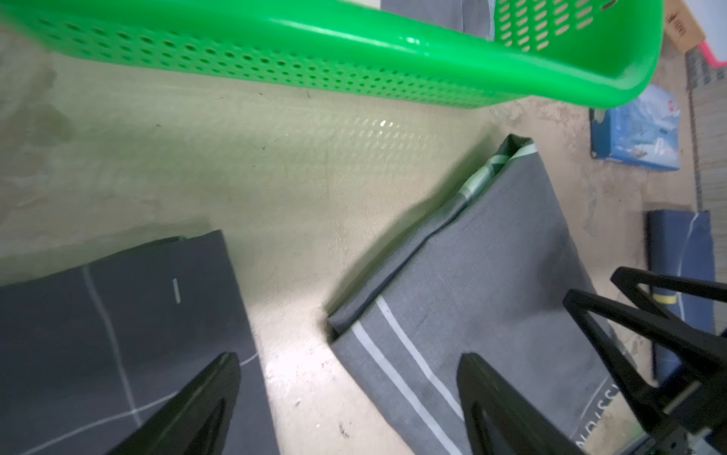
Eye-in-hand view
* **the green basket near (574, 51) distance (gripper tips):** 9.5 in.
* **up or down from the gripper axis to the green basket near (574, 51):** Up.
